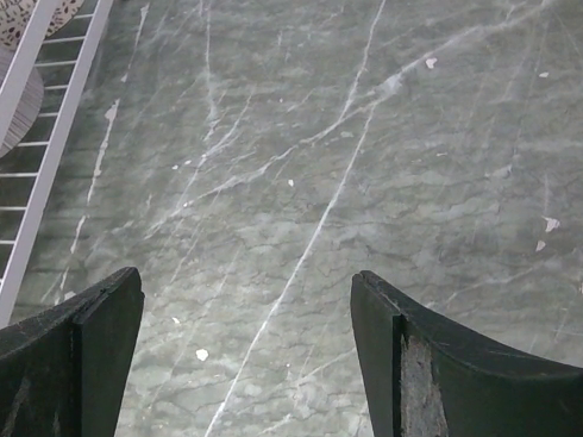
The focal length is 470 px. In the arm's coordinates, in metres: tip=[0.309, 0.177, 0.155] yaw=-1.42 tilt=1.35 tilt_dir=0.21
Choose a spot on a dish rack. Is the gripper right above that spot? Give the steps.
Dish rack: at (33, 52)
Where the gripper would land: (319, 359)
Offset right in the picture ≈ -0.164 m
Offset up in the picture ≈ 0.182 m
Picture right, in the arm's axes = (cos(yaw), sin(yaw)) = (cos(-1.42), sin(-1.42)) = (0.150, -0.989)
Picture up, in the arm's axes = (-sin(yaw), cos(yaw)) = (0.989, 0.150)
Move = offset right * picture right + offset up * picture up = -0.164 * (0.150, -0.989) + 0.182 * (0.989, 0.150) = (0.155, 0.189) m
Goal = tip + move = (0.309, 0.177) + (0.155, 0.189) = (0.464, 0.366) m
Length of the move = sqrt(0.155^2 + 0.189^2) = 0.244 m
Lined up (within 0.02 m)? 0.244 >= 0.02, so no
